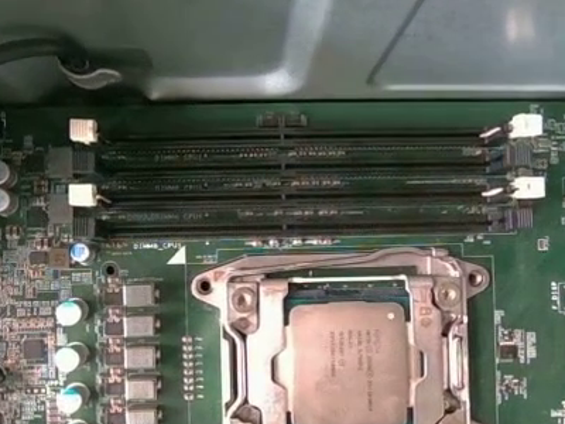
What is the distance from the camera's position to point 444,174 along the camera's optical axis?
19.7cm

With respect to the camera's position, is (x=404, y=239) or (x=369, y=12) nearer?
(x=369, y=12)

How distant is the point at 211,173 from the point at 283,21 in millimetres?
59

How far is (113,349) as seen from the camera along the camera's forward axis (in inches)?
7.24

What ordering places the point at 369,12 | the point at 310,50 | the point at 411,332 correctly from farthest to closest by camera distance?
the point at 411,332 → the point at 310,50 → the point at 369,12

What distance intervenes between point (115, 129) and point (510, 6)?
126mm

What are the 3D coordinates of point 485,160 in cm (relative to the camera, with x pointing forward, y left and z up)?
(19.7, -7.0, 1.7)

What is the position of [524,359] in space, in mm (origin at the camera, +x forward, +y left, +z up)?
(195, -85, -52)

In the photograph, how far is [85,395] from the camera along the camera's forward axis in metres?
0.178

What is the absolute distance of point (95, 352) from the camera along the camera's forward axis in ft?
0.603

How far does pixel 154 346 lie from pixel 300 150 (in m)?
0.082

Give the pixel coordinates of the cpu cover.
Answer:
(246, 372)

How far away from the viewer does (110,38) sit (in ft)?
0.523

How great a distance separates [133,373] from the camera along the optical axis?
0.181m

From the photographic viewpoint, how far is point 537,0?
0.455ft

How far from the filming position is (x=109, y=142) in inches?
7.44

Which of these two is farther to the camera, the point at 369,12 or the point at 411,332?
the point at 411,332

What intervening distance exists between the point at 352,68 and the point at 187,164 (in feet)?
0.203
